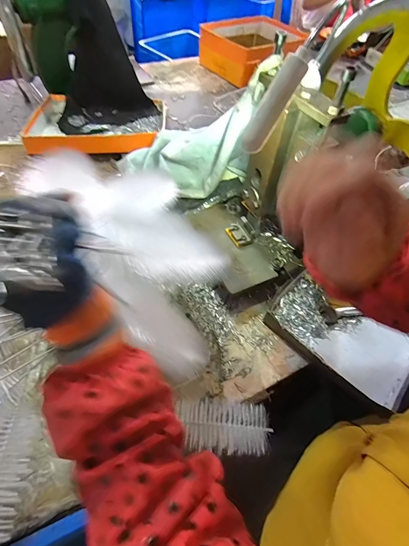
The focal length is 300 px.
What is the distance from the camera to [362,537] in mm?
201

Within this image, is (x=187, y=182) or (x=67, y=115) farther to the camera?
(x=67, y=115)

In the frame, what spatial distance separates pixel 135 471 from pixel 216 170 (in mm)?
480

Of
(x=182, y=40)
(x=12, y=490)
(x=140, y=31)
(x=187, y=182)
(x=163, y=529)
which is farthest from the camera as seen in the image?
(x=140, y=31)

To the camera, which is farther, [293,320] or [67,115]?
[67,115]

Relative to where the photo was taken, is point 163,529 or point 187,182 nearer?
point 163,529

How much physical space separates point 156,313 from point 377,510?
230 millimetres

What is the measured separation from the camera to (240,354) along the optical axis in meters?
0.496

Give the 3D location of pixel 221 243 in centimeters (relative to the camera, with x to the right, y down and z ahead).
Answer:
(3.1, -5.2, 54.1)

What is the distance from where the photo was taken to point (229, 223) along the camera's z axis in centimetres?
56.8

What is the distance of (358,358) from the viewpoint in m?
0.506

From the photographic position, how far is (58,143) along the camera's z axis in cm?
69.3

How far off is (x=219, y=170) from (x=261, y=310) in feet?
0.866

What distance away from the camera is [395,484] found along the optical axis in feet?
0.715

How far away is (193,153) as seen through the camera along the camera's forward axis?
0.567 meters

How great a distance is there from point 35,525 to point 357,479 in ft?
1.211

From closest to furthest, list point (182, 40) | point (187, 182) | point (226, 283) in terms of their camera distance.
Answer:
point (226, 283) < point (187, 182) < point (182, 40)

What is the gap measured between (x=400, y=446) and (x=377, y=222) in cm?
19.0

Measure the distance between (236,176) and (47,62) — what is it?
0.629 m

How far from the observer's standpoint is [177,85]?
1.076m

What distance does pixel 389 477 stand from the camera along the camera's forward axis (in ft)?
0.732

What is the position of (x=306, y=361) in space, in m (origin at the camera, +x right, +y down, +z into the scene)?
(0.166, 0.145, 0.493)

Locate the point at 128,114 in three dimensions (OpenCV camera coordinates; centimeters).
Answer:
(-21.7, -45.3, 86.0)
